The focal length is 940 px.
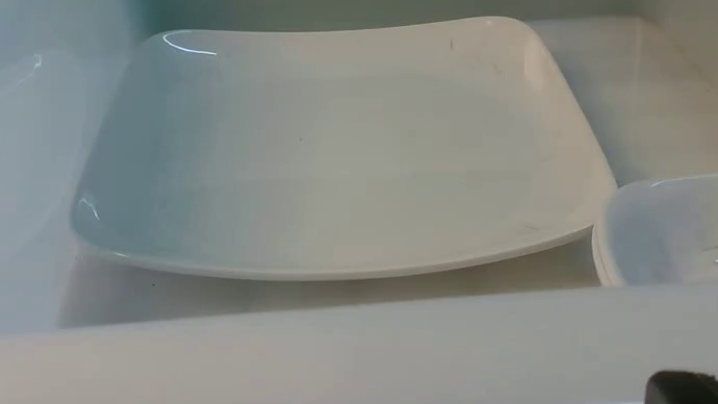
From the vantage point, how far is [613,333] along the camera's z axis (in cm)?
14.4

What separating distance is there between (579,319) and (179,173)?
32.9 centimetres

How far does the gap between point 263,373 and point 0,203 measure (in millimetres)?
229

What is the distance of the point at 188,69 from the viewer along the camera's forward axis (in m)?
0.548

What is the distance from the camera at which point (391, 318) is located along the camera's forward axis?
14.9cm

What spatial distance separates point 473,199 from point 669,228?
0.096 metres

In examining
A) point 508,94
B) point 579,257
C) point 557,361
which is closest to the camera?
point 557,361

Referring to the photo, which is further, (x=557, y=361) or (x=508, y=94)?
(x=508, y=94)

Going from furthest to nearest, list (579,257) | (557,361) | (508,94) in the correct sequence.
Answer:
(508,94) → (579,257) → (557,361)

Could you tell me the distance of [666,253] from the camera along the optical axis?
1.165ft

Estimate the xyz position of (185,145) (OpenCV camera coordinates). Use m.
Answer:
(-0.087, -0.029, 0.474)

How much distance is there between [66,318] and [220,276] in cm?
6.4

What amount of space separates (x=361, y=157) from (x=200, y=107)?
103 millimetres

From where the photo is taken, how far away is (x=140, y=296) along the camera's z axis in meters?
0.382

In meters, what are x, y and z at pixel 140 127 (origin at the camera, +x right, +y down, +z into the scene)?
(-0.112, -0.038, 0.484)

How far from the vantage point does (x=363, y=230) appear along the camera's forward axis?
16.11 inches

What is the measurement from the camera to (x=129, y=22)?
1.836 feet

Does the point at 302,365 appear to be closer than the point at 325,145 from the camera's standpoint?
Yes

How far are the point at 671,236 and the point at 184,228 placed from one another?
0.665 feet

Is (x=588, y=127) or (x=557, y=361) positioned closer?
(x=557, y=361)

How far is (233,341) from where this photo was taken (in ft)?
0.483

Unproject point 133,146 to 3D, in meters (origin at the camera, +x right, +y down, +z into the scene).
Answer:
(-0.112, -0.028, 0.468)

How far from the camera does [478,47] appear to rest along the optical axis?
55.1 cm
